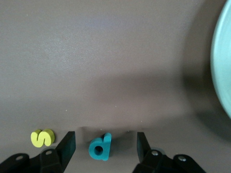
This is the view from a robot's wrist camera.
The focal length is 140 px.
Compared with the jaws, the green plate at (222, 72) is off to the right.
